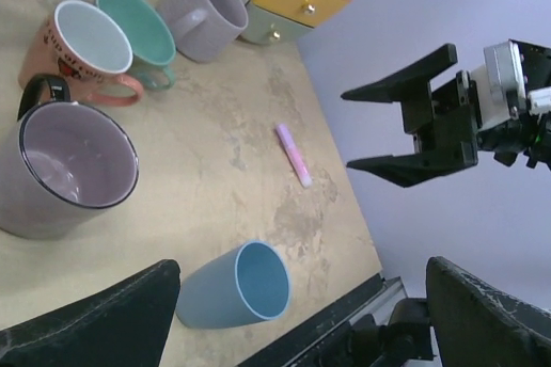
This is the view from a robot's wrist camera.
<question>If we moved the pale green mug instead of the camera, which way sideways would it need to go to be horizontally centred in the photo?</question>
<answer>right</answer>
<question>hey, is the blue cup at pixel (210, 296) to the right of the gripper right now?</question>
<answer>no</answer>
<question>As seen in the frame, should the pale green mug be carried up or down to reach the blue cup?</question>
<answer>down</answer>
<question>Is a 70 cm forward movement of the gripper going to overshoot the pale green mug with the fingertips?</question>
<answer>yes</answer>
